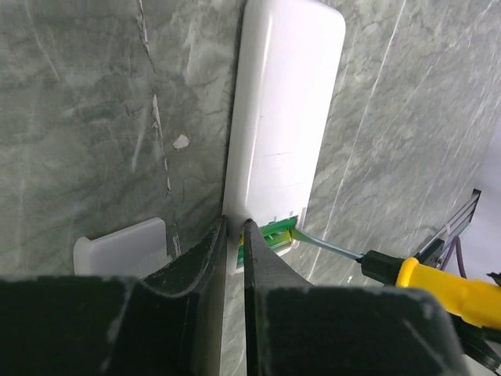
Q1. left/right distance from the fingertips to the yellow screwdriver handle
Use m. Roughly is fine.
A1. 0.09 metres right.

